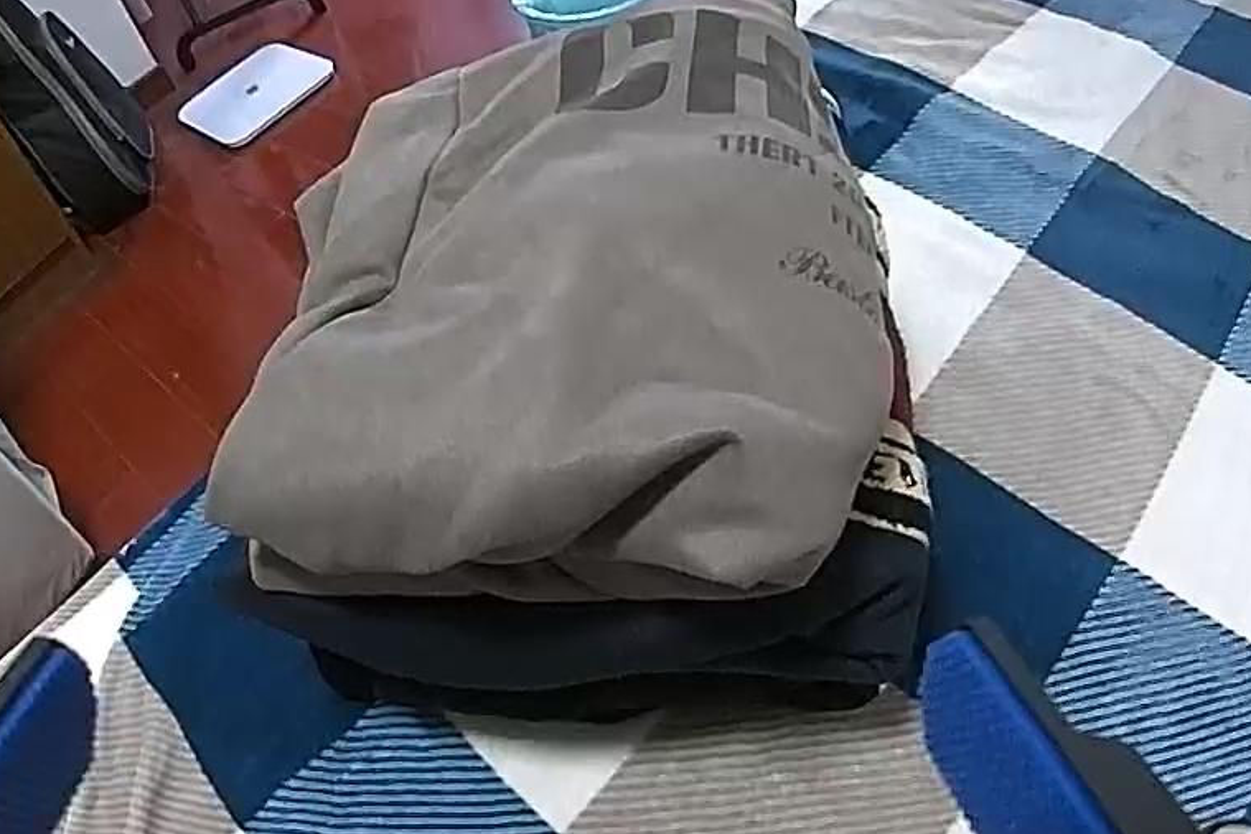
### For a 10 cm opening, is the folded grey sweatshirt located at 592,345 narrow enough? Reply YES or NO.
NO

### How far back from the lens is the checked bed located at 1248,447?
51.4 cm

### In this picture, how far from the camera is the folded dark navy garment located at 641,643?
40.1 cm

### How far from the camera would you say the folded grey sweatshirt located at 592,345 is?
36.7 cm

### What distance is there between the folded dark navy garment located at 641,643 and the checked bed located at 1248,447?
43.4 cm

